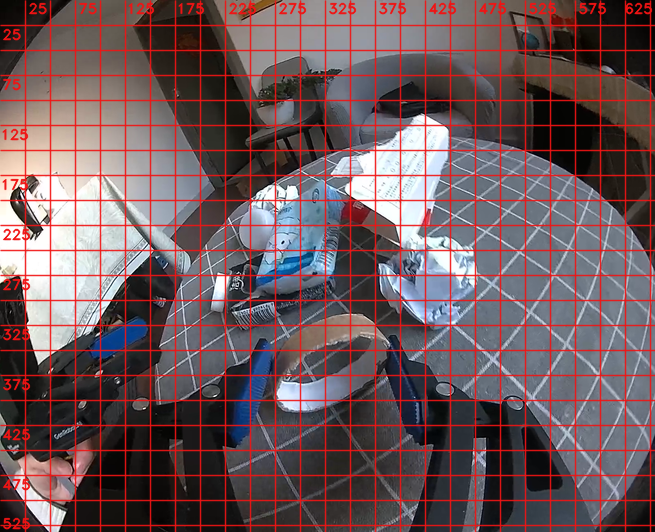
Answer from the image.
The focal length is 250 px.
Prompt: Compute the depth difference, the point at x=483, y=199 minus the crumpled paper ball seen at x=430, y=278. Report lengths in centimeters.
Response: Around 7.6 centimeters, I think.

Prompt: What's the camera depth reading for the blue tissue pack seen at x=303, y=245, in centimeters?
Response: I'd estimate 15.3 centimeters.

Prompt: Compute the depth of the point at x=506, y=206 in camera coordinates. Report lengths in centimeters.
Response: It's about 17.6 centimeters away.

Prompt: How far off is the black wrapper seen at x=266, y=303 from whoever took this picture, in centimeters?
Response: Its depth is about 15.9 centimeters.

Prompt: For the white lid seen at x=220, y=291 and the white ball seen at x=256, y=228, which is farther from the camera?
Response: It's the white ball.

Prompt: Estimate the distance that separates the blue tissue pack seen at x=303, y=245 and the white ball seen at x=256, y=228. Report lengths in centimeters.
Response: Around 8.9 centimeters.

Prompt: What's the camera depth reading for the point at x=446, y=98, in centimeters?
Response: Its depth is about 88.1 centimeters.

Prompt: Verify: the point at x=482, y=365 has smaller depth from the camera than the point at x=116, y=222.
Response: Yes.

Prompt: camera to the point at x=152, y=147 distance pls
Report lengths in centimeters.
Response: It's 153.1 centimeters away.

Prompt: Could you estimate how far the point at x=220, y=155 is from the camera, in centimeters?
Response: Maybe 216.7 centimeters.

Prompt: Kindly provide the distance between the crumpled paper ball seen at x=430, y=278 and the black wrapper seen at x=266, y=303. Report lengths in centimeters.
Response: Close to 10.1 centimeters.

